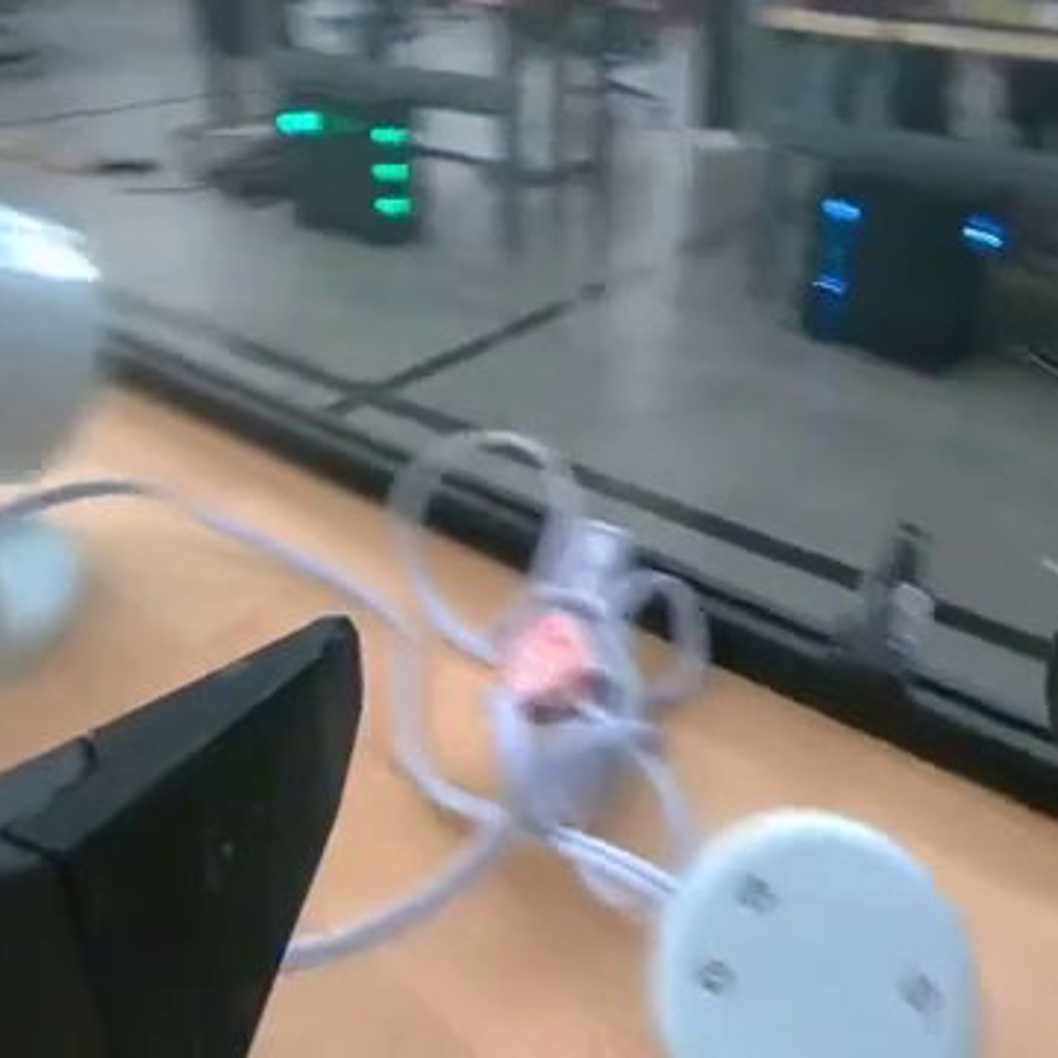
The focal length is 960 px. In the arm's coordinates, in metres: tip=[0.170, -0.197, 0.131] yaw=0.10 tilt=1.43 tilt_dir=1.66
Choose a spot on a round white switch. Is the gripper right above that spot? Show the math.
Round white switch: at (812, 918)
Where the gripper would land: below the picture
Gap right in the picture ~ 0.042 m
Gap up in the picture ~ 0.055 m
Picture right, in the arm's axes = (cos(yaw), sin(yaw)) = (cos(0.10), sin(0.10)) = (0.995, 0.100)
Picture up, in the arm's axes = (-sin(yaw), cos(yaw)) = (-0.100, 0.995)
Move = gap right * picture right + gap up * picture up = 0.042 * (0.995, 0.100) + 0.055 * (-0.100, 0.995) = (0.036, 0.059) m
Goal = tip + move = (0.170, -0.197) + (0.036, 0.059) = (0.206, -0.138) m
Length of the move = sqrt(0.036**2 + 0.059**2) = 0.069 m
Lined up (within 0.02 m)? 0.069 >= 0.02, so no
